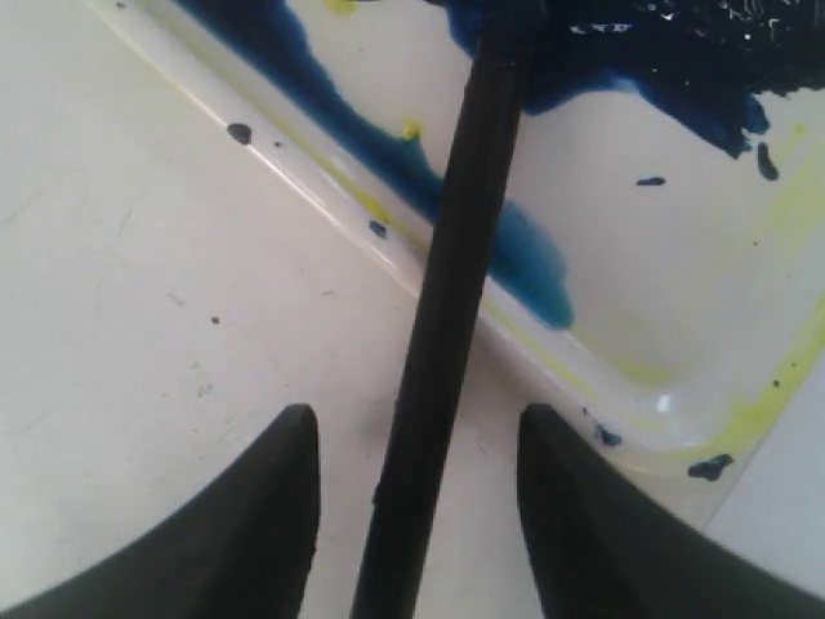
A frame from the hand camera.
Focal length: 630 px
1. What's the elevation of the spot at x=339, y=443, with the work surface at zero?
It's 0.0in up.
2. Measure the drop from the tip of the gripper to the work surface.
I'd estimate 0.8in.
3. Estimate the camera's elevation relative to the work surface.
It's 5.5in up.
